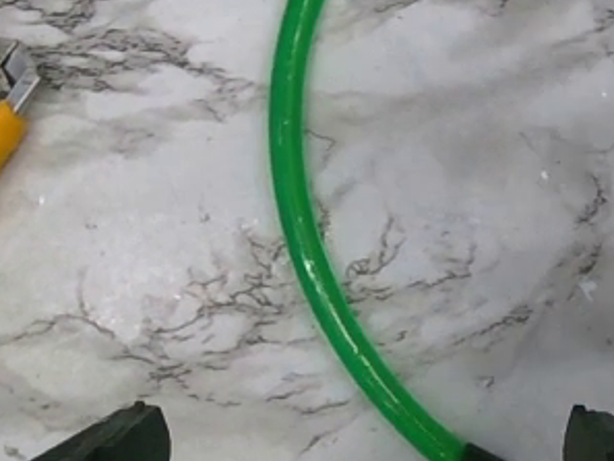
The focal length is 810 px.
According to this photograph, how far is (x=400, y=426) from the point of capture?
28.0 centimetres

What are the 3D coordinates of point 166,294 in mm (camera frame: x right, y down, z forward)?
(-51, 24, 304)

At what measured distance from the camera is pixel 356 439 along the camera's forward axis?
0.29 m

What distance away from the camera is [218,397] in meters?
0.30

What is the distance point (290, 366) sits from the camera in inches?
11.75

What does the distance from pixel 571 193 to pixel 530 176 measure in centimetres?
1.7

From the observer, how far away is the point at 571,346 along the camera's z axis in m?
0.29

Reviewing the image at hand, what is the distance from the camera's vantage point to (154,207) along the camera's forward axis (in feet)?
1.01

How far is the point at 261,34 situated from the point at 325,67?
0.086 ft

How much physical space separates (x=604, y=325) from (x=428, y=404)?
2.85 inches

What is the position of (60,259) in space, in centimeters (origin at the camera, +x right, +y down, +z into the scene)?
(-8.9, 1.1, 30.8)

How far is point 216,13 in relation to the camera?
12.35 inches

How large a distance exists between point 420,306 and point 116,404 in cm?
11.7

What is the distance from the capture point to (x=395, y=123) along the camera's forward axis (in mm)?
305

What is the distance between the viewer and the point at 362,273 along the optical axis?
0.985 ft

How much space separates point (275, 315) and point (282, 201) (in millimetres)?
42

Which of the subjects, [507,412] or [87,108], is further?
[87,108]

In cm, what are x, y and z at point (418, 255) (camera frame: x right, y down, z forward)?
(4.2, 0.9, 29.9)

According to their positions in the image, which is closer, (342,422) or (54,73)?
(342,422)

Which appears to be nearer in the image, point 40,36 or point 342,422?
point 342,422

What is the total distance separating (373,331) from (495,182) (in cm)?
7.2
